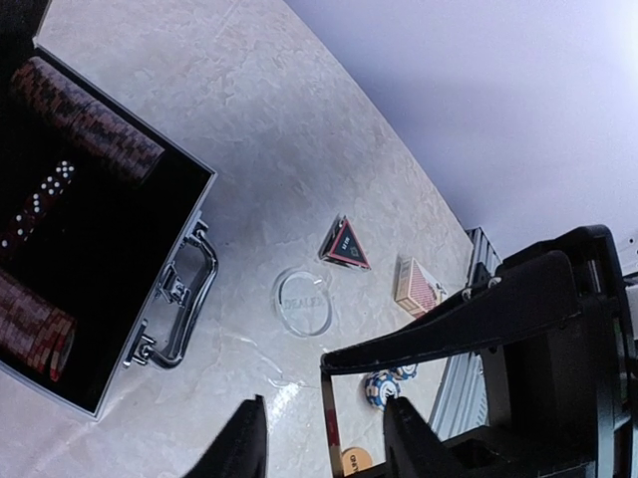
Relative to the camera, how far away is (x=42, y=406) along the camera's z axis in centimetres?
15.1

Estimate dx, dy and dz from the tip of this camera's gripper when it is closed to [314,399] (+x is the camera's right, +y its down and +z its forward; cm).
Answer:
(-0.6, 9.1, 19.5)

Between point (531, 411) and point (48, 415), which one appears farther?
point (48, 415)

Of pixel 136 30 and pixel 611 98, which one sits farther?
pixel 611 98

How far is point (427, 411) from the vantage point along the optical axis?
0.38 meters

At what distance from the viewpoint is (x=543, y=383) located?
10.1cm

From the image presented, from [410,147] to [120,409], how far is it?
67.2 centimetres

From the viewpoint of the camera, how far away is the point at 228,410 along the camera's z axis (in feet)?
0.78

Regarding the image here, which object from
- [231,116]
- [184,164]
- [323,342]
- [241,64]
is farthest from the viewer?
[241,64]

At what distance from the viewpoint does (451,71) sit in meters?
0.57

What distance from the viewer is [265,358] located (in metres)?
0.28

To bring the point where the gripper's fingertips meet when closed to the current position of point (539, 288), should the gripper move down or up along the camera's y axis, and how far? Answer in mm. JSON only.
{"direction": "up", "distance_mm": 36}

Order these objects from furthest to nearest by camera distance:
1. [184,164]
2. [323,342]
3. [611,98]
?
[611,98]
[323,342]
[184,164]

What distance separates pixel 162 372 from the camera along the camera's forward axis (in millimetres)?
216

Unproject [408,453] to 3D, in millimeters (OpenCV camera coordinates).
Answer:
(18, 44, 62)

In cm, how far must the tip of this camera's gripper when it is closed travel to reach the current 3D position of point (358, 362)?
1.8

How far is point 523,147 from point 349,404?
0.56 m

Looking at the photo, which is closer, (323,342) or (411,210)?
(323,342)

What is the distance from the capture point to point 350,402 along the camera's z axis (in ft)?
1.03

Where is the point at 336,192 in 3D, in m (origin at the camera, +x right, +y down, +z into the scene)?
(0.019, -0.057, 0.424)

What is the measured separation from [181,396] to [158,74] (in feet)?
0.99

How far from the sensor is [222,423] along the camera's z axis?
0.749ft

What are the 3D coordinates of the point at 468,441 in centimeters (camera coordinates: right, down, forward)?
(5.7, 7.8, 11.3)

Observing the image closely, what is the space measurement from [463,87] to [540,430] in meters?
0.63

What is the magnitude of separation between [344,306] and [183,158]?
21.2cm

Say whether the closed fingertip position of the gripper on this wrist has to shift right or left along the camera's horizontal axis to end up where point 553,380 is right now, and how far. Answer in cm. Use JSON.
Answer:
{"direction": "right", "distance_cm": 7.8}

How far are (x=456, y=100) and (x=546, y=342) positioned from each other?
609mm
